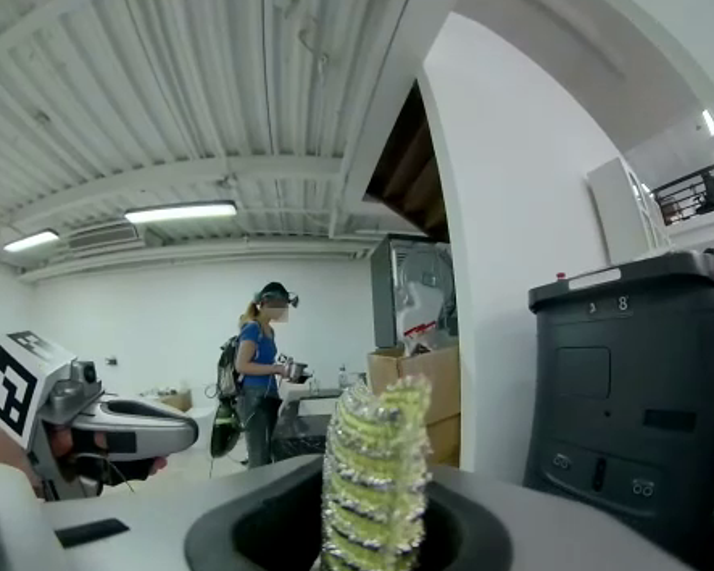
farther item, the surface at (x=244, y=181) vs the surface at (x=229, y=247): The surface at (x=229, y=247)
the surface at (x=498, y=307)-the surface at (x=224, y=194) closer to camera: The surface at (x=498, y=307)
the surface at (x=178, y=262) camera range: 3.23 metres
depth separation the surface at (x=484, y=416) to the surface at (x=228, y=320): 2.44 metres
